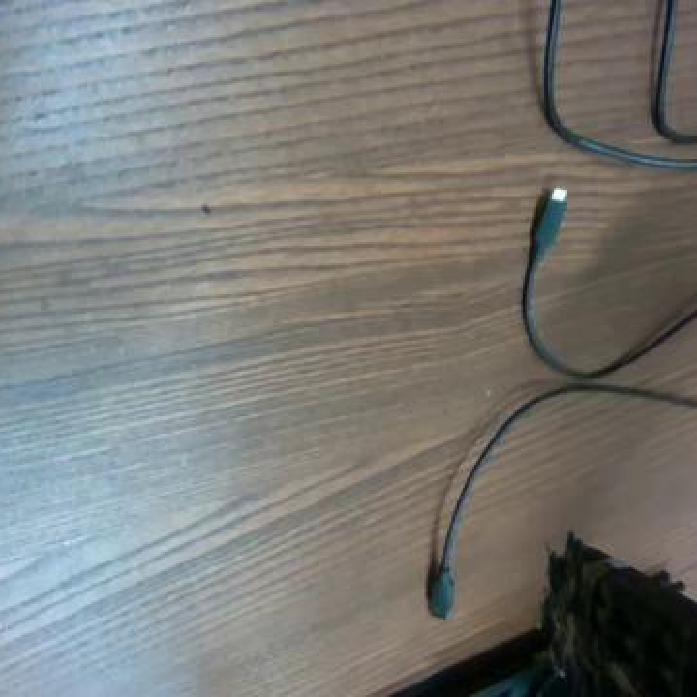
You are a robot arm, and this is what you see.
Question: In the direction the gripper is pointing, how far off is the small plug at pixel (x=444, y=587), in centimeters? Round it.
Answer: 24

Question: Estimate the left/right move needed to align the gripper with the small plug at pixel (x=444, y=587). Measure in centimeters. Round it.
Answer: 13 to the right

